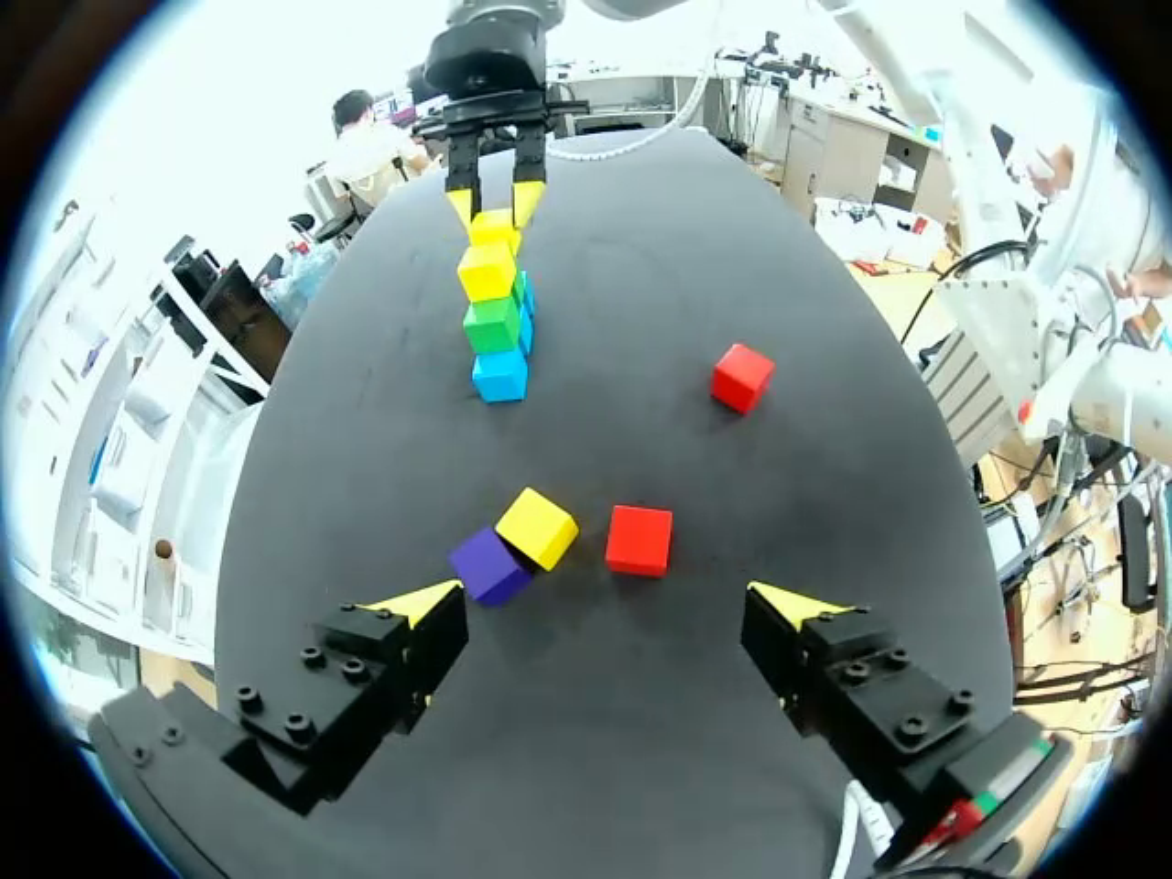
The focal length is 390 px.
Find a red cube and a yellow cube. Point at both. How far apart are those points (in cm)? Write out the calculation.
Red cube: at (641, 531), depth ≈ 19.0 cm
Yellow cube: at (539, 530), depth ≈ 19.4 cm
Gap in the image plane ≈ 5.2 cm
Depth gap = 19.4 − 19.0 = 0.4 cm
Straight-line distance = √(gap in the image plane² + depth gap²) = √(5.2² + 0.4²) = 5.2 cm
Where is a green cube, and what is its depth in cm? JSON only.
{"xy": [495, 319], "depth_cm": 23.5}
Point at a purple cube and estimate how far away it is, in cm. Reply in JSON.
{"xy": [482, 559], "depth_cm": 18.9}
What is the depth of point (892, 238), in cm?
134.9
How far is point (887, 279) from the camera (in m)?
1.41
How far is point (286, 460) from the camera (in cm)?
27.6
